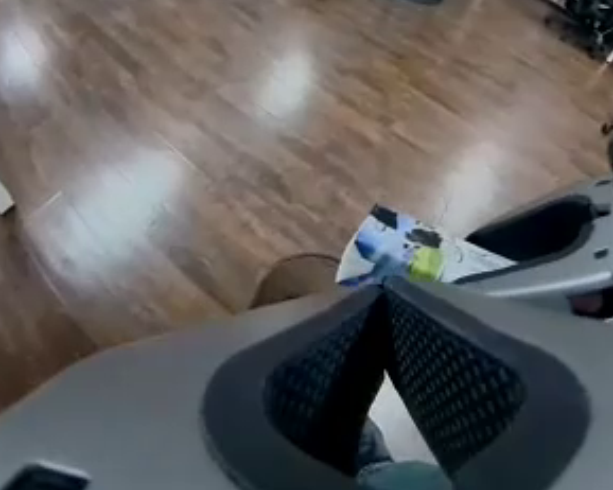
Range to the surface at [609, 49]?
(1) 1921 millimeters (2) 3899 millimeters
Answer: (1) 1921 millimeters
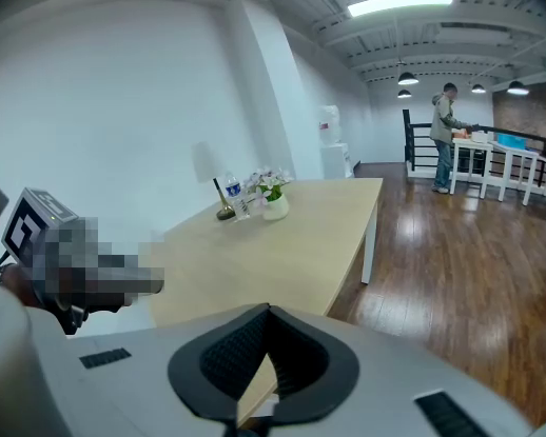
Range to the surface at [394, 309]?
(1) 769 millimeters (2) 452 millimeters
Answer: (1) 769 millimeters
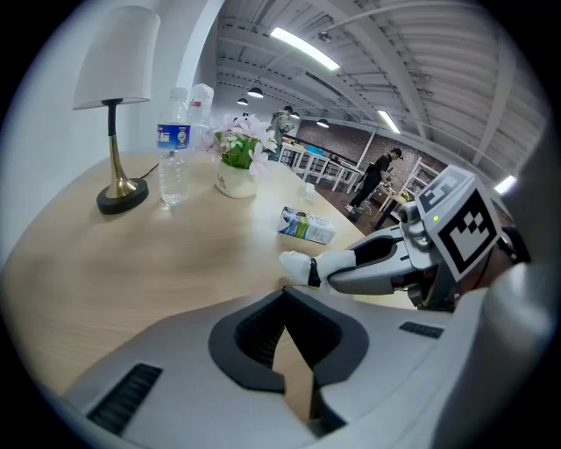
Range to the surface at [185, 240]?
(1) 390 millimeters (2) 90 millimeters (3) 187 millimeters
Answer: (3) 187 millimeters
